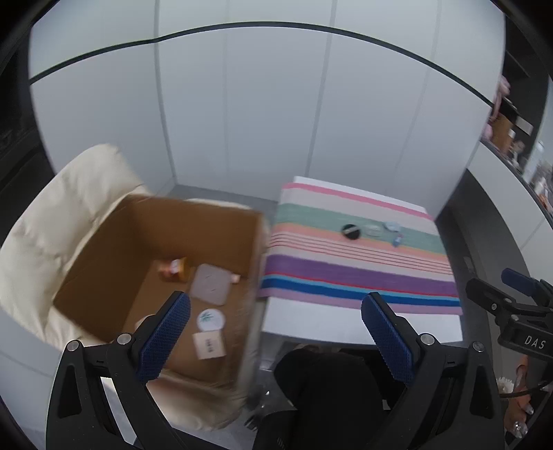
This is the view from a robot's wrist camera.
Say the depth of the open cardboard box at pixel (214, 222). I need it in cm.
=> 37.3 cm
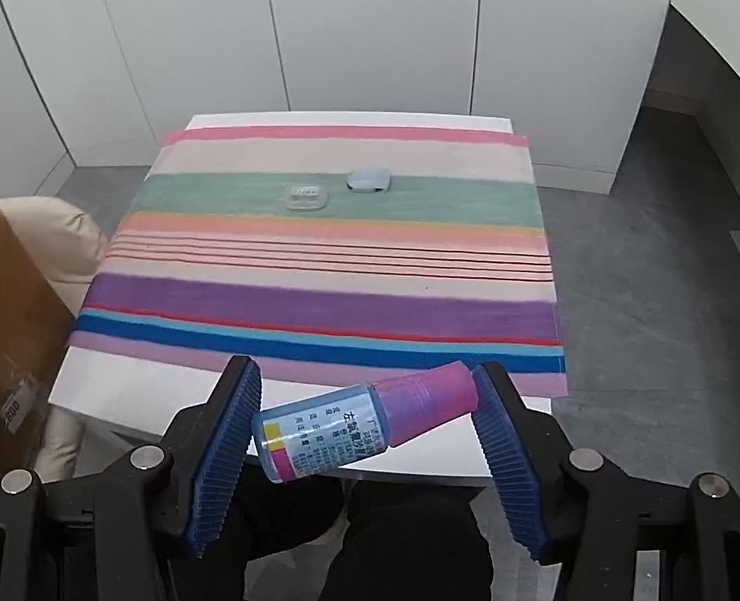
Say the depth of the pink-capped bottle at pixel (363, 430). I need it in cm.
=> 11.0 cm
